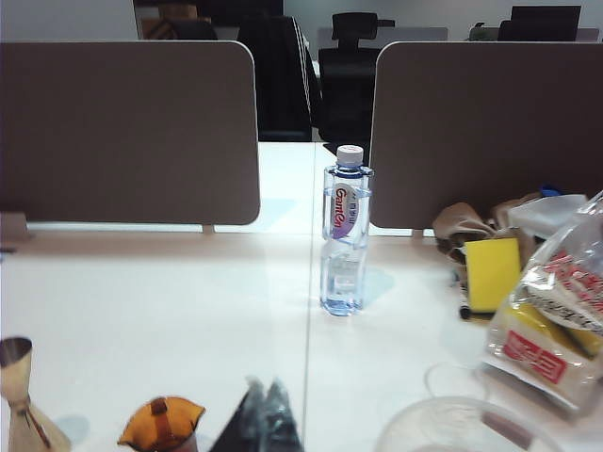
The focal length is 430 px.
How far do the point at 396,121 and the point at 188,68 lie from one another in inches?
13.54

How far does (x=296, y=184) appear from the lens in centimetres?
108.3

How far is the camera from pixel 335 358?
0.52 m

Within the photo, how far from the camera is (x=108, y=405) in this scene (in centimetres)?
45.4

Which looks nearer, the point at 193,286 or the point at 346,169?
the point at 346,169

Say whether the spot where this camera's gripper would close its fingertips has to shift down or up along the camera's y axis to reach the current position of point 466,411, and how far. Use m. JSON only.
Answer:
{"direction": "down", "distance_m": 0.131}

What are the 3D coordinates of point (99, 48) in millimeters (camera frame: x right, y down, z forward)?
(-322, -273, 668)

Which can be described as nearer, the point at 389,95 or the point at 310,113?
the point at 389,95

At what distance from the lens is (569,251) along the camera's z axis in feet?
1.73

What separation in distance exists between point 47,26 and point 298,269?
2.31 metres

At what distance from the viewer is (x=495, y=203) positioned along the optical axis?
0.76m

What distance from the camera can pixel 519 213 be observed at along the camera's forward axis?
612mm

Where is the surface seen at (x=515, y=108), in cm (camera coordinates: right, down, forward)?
(33.2, -18.4, 68.5)

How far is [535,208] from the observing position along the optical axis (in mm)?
602

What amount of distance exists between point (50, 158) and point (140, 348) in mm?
414

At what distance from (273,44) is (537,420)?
2495 mm

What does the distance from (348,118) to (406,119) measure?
2.10 metres

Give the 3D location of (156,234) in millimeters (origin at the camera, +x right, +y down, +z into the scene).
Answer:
(-285, 20, 817)

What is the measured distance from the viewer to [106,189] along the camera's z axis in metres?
0.77

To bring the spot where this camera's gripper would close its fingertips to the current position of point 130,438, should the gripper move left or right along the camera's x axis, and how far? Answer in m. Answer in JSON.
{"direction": "left", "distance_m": 0.137}

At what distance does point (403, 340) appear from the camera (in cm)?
55.4

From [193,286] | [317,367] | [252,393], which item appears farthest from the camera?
[193,286]

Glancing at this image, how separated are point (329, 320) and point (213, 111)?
0.39 meters

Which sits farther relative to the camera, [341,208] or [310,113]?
[310,113]

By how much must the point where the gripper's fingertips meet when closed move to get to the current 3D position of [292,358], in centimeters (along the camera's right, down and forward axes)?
(-0.8, 12.5, 42.5)

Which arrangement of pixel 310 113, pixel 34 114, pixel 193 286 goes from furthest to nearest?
pixel 310 113 > pixel 34 114 > pixel 193 286

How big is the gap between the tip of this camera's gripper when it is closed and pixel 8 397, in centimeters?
36.8
